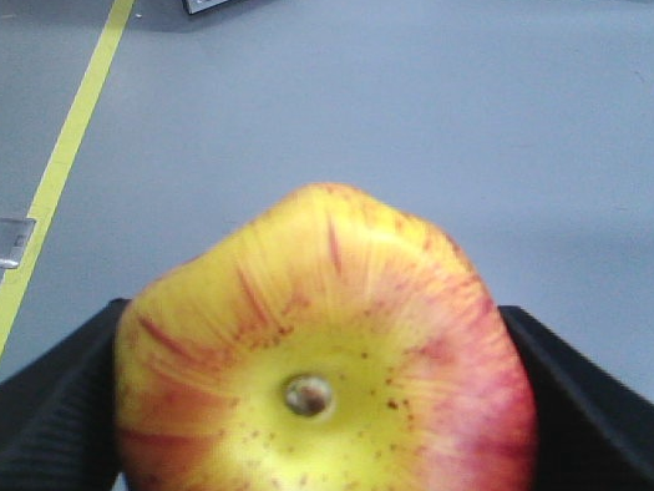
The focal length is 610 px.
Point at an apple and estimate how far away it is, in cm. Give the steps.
Location: (325, 363)
Opposite edges: (115, 347), (513, 347)
Size in pixels = 513 - 115 = 398 px
Real size ≈ 6.5 cm
Distance from the camera = focal length * real size / size in pixels = 610 * 6.5 / 398 = 10.0 cm
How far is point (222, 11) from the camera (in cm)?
165.7
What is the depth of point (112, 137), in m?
1.419
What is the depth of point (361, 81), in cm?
151.0
